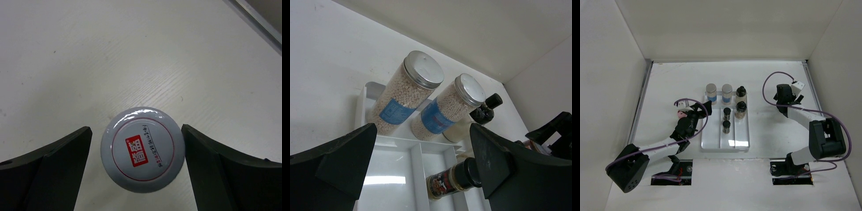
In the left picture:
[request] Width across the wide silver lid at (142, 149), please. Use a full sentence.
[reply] Width-wise, the wide silver lid at (142, 149) comes in at 5.9 centimeters.
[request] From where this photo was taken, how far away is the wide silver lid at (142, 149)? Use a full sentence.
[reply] The wide silver lid at (142, 149) has a depth from the camera of 12.3 centimeters.
